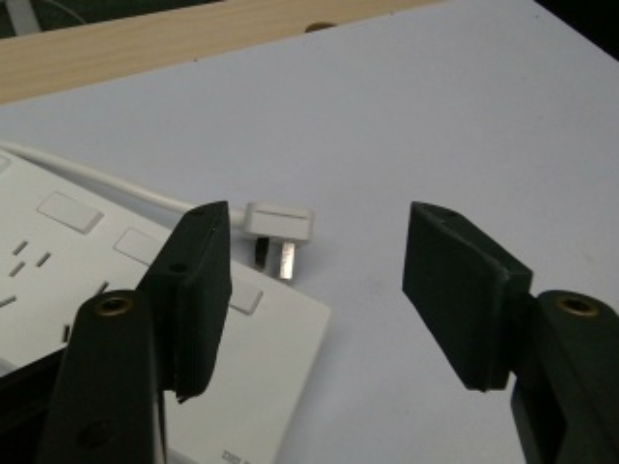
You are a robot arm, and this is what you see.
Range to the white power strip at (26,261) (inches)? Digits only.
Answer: 7.2
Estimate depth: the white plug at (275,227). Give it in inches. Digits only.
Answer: 8.3
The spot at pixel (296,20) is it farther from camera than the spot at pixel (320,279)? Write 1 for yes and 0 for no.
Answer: 1
